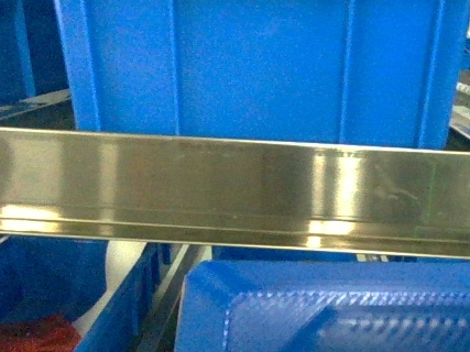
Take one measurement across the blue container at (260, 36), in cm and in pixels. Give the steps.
Actual size ≈ 30.1 cm
Opposite edges: (61, 27), (462, 46)
Size in pixels = √((462 - 61)² + (46 - 27)²) = 401 px
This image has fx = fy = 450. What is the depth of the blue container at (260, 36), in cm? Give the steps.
Depth = focal length · actual size / size in pixels = 450 · 30.1 / 401 = 33.8 cm
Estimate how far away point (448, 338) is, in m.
0.074
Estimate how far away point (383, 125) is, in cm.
36.4
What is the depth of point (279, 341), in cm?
8.2
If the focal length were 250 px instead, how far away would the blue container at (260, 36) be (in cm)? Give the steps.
Depth = focal length · actual size / size in pixels = 250 · 30.1 / 401 = 18.8 cm
